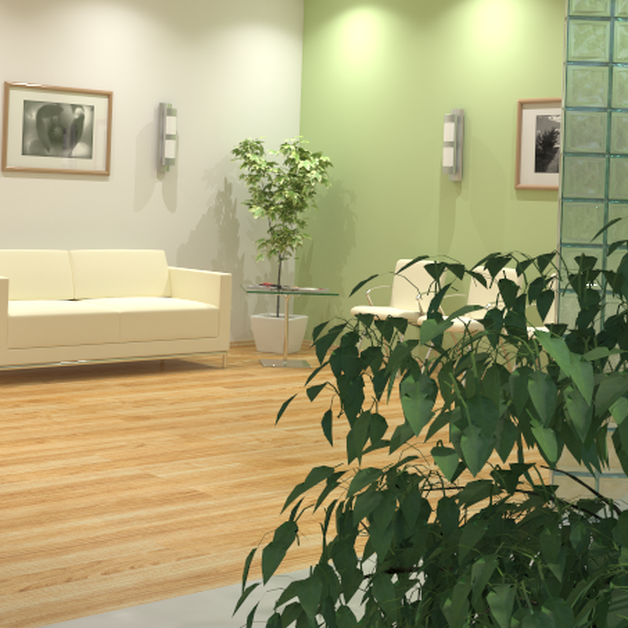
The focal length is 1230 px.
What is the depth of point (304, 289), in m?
9.911
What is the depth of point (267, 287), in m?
10.003
